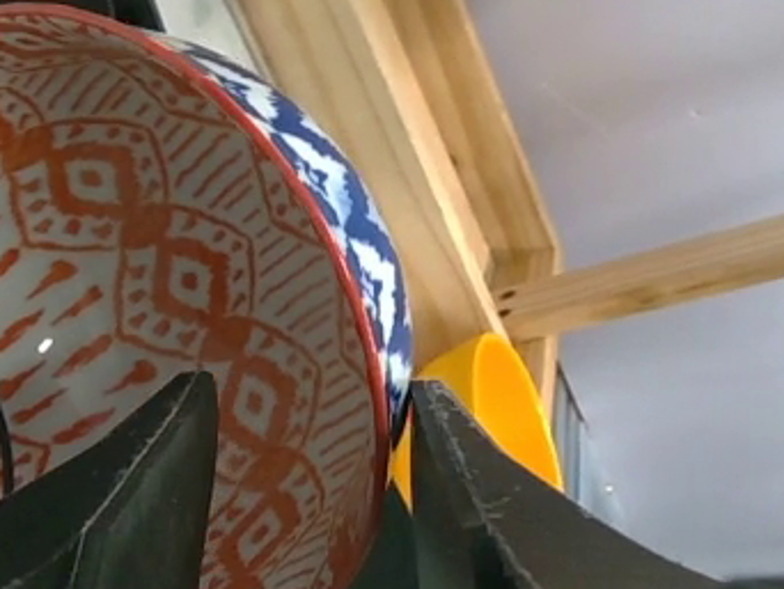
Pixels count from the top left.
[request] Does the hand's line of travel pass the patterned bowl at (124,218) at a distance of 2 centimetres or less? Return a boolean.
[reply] false
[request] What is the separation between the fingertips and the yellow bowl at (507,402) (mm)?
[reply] About 303 millimetres straight-line.
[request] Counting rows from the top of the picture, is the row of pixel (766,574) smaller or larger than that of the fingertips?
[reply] The row number is larger for pixel (766,574).
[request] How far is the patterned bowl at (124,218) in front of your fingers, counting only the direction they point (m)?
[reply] The patterned bowl at (124,218): 0.050 metres.
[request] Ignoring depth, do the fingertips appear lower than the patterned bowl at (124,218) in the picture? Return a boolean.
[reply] True.
